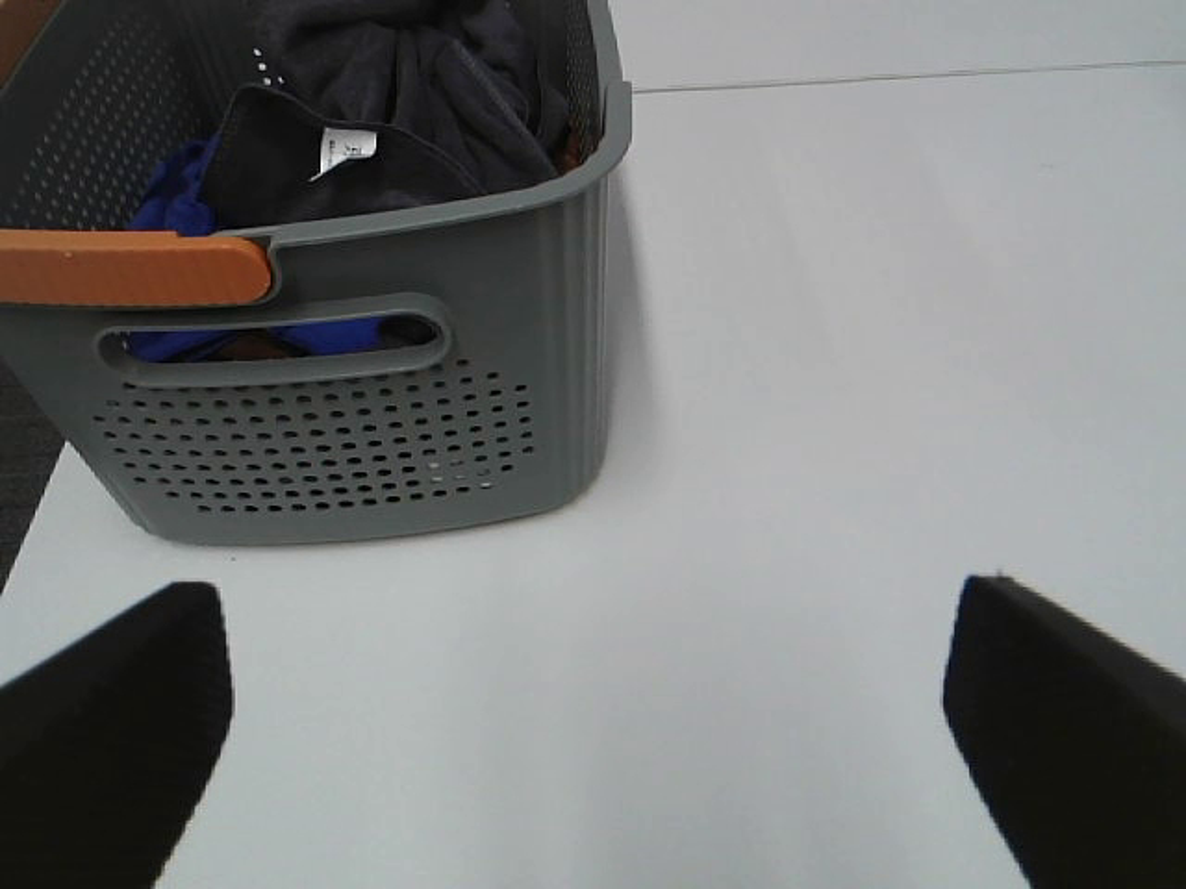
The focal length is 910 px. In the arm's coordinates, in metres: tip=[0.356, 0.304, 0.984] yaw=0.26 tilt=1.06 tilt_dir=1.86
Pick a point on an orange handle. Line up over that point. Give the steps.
Orange handle: pixel (139, 269)
Going straight down, the gripper lands: below the picture
Gap right in the picture ≈ -0.138 m
Gap up in the picture ≈ 0.158 m
Picture right, in the arm's axes = (cos(yaw), sin(yaw)) = (cos(0.26), sin(0.26)) = (0.966, 0.257)
Picture up, in the arm's axes = (-sin(yaw), cos(yaw)) = (-0.257, 0.966)
Move = gap right × picture right + gap up × picture up = -0.138 × (0.966, 0.257) + 0.158 × (-0.257, 0.966) = (-0.174, 0.117) m
Target = tip + move = (0.356, 0.304) + (-0.174, 0.117) = (0.182, 0.421) m
Length of the move = √((-0.174)² + 0.117²) = 0.210 m
Lined up before moving (within 0.02 m)? 0.210 ≥ 0.02, so no
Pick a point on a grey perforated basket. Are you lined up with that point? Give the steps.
Grey perforated basket: pixel (354, 417)
Going straight down, the gripper lands: below the picture
Gap right in the picture ≈ -0.094 m
Gap up in the picture ≈ 0.171 m
Picture right, in the arm's axes = (cos(yaw), sin(yaw)) = (cos(0.26), sin(0.26)) = (0.966, 0.257)
Picture up, in the arm's axes = (-sin(yaw), cos(yaw)) = (-0.257, 0.966)
Move = gap right × picture right + gap up × picture up = -0.094 × (0.966, 0.257) + 0.171 × (-0.257, 0.966) = (-0.135, 0.141) m
Target = tip + move = (0.356, 0.304) + (-0.135, 0.141) = (0.221, 0.445) m
Length of the move = √((-0.135)² + 0.141²) = 0.195 m
Lined up (within 0.02 m)? 0.195 ≥ 0.02, so no
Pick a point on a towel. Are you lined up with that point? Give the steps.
Towel: pixel (417, 102)
Going straight down, the gripper lands: below the picture
Gap right in the picture ≈ -0.099 m
Gap up in the picture ≈ 0.402 m
Picture right, in the arm's axes = (cos(yaw), sin(yaw)) = (cos(0.26), sin(0.26)) = (0.966, 0.257)
Picture up, in the arm's axes = (-sin(yaw), cos(yaw)) = (-0.257, 0.966)
Move = gap right × picture right + gap up × picture up = -0.099 × (0.966, 0.257) + 0.402 × (-0.257, 0.966) = (-0.199, 0.363) m
Target = tip + move = (0.356, 0.304) + (-0.199, 0.363) = (0.157, 0.667) m
Length of the move = √((-0.199)² + 0.363²) = 0.414 m
Lined up (within 0.02 m)? 0.414 ≥ 0.02, so no
